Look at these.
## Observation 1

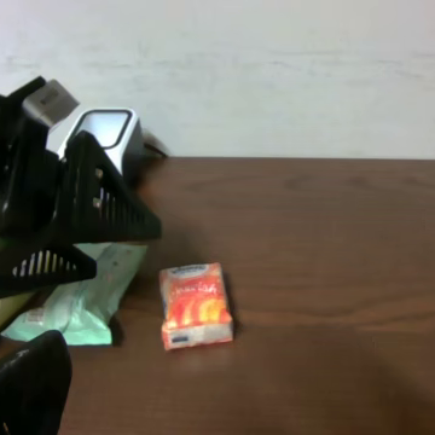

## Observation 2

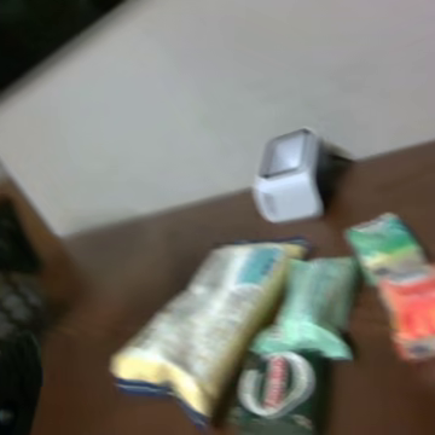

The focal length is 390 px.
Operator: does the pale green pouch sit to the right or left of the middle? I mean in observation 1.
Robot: left
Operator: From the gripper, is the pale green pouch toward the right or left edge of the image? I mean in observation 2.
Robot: right
